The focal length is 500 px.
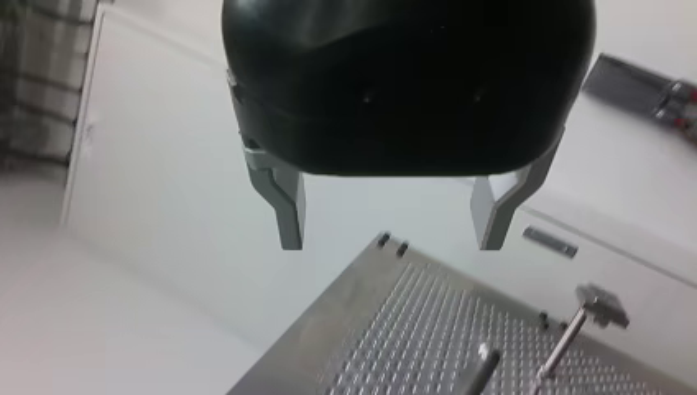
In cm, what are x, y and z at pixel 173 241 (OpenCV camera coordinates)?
(-52.9, 8.2, 146.5)

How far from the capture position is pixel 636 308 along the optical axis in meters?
1.084

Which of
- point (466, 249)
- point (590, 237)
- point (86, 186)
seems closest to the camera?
point (590, 237)

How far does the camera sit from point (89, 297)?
54.13 inches

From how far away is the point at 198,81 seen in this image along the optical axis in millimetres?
1313

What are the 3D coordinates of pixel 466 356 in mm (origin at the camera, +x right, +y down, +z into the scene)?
(117, 150, 523)

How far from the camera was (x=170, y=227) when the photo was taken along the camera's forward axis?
4.778 feet

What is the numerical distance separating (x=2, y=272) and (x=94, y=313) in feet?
0.911

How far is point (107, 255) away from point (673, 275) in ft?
5.004

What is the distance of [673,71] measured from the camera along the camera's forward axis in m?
1.190

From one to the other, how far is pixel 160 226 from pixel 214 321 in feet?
1.057

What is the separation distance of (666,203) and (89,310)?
149.9 cm

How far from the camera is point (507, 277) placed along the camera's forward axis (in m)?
1.161

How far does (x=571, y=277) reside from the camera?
3.653 ft

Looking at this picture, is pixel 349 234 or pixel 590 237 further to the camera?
pixel 349 234

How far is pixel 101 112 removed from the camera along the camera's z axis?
4.742 feet

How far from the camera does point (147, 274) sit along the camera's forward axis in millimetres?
1528

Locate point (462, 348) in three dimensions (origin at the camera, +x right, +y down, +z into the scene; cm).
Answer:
(11.6, 14.5, 53.6)

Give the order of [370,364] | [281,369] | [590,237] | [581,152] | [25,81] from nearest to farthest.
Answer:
[281,369] < [370,364] < [590,237] < [581,152] < [25,81]

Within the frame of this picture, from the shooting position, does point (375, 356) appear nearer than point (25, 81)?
Yes

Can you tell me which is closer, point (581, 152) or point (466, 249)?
point (466, 249)

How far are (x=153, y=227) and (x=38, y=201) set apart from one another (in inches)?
20.48

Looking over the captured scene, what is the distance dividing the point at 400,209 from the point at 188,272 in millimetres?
680
